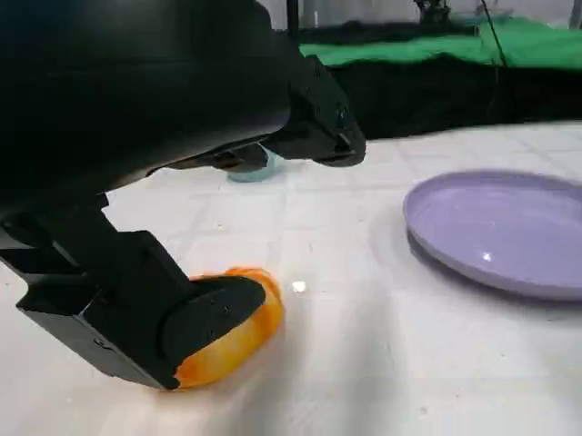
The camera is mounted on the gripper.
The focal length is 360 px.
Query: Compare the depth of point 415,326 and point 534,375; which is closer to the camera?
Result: Point 534,375, by the look of it.
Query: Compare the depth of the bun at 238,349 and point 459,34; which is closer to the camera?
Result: The bun at 238,349, by the look of it.
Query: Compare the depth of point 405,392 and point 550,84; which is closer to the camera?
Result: Point 405,392, by the look of it.
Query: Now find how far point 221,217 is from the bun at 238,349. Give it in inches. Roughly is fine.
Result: It's about 8 inches.
